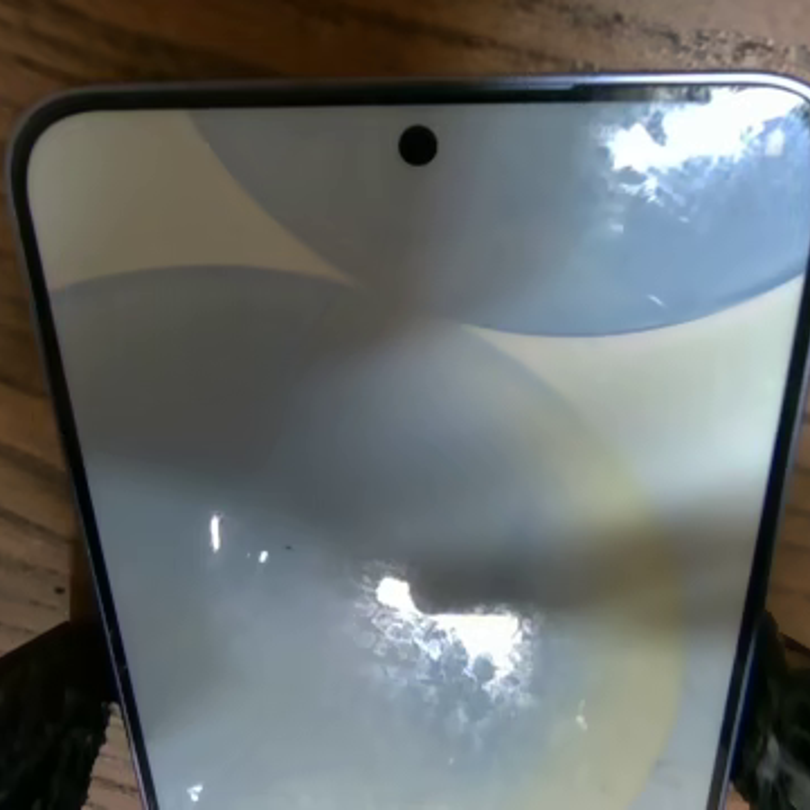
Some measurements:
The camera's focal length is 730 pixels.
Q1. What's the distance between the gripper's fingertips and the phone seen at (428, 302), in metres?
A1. 0.051

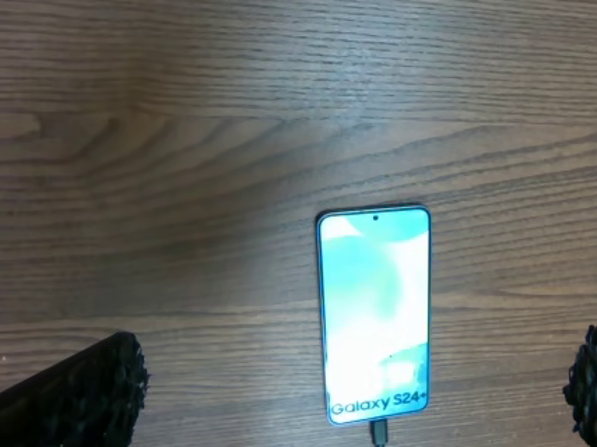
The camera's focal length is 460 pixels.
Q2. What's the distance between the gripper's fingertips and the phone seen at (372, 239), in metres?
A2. 0.198

